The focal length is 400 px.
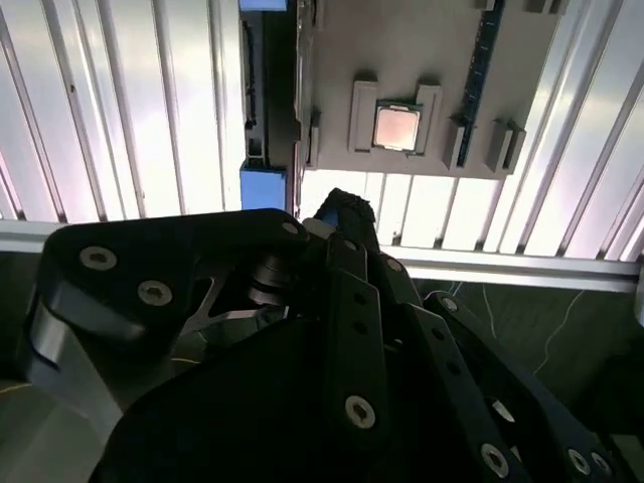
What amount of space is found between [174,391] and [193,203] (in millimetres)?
326

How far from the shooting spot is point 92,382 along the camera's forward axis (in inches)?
2.71

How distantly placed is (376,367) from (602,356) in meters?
1.975

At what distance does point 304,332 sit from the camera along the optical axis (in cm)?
8.6

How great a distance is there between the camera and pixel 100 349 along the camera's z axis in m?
0.070

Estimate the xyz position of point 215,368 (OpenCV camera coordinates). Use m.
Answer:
(-0.018, 0.022, 0.069)

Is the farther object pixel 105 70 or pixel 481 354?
pixel 105 70

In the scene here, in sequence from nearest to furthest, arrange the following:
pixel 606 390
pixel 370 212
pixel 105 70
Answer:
1. pixel 370 212
2. pixel 105 70
3. pixel 606 390

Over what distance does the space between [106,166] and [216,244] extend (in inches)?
12.31

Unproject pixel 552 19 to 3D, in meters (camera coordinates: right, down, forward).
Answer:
(0.161, -0.152, 0.273)

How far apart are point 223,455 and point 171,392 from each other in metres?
0.013

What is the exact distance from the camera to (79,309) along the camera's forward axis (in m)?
0.068

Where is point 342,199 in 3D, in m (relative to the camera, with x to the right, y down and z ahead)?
(0.009, -0.015, 0.154)

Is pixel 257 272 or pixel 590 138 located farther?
pixel 590 138

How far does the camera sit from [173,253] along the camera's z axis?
84 mm

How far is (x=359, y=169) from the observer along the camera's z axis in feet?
1.099

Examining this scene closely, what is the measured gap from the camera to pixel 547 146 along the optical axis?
0.328 metres

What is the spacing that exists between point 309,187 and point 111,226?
28.0 centimetres

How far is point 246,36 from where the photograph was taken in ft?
0.502

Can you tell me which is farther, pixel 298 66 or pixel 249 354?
pixel 298 66

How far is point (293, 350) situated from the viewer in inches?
3.15

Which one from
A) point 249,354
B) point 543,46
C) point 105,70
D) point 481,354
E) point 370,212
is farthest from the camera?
point 105,70

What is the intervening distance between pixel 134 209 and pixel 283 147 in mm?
254
